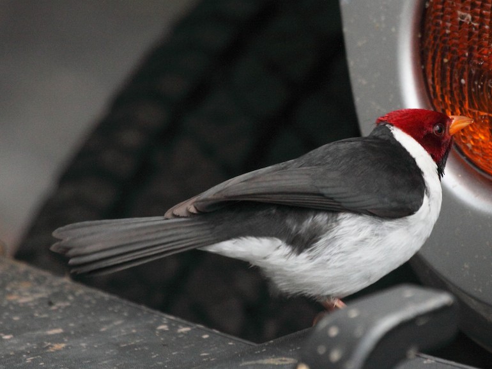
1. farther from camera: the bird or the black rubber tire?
black rubber tire
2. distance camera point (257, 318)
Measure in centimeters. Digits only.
65.2
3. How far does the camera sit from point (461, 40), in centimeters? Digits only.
49.6
